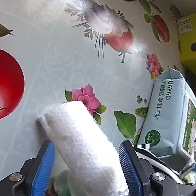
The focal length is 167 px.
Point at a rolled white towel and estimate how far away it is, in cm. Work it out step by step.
Pixel: (84, 151)
Edges: (66, 164), (108, 140)
Size in pixels = √((108 − 66)² + (164 − 140)²) = 48 px
Actual size ≈ 4.3 cm
Depth = focal length × actual size / size in pixels = 167 × 4.3 / 48 = 15.0 cm
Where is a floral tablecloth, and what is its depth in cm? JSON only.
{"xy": [43, 51], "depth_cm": 16.5}
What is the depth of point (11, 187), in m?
0.068
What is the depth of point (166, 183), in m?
0.068
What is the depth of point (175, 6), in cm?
38.2
